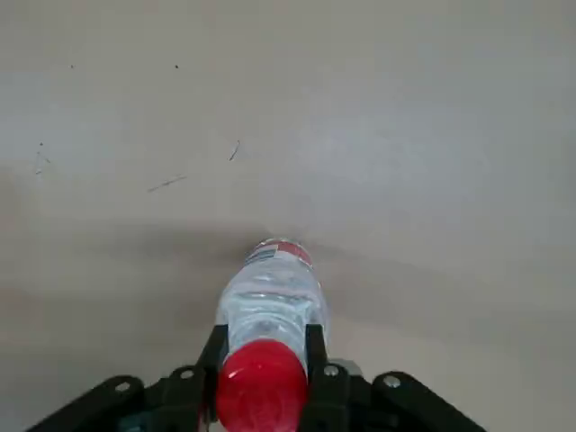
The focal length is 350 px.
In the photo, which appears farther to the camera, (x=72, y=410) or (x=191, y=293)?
(x=191, y=293)

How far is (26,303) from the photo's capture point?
35.1 cm

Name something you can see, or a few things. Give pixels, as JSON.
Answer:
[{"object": "Nongfu Spring water", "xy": [271, 293]}]

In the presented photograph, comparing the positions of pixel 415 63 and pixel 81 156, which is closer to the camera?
pixel 415 63

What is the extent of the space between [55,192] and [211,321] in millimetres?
201

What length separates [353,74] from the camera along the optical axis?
31.9 cm

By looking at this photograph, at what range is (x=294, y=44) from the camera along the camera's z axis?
0.320m

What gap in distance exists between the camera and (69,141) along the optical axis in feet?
1.106

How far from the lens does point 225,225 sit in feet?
1.099

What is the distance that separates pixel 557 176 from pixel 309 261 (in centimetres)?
24.0

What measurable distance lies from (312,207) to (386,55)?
155 millimetres

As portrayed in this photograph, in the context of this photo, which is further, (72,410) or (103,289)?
(103,289)

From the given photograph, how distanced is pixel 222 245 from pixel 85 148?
0.536ft

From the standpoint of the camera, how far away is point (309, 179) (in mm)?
328

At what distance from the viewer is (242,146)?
1.079 ft

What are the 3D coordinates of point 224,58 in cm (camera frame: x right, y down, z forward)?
(-6.0, -14.9, 32.4)

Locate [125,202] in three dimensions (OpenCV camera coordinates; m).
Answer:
(-0.160, -0.015, 0.338)

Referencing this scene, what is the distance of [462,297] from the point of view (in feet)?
1.076
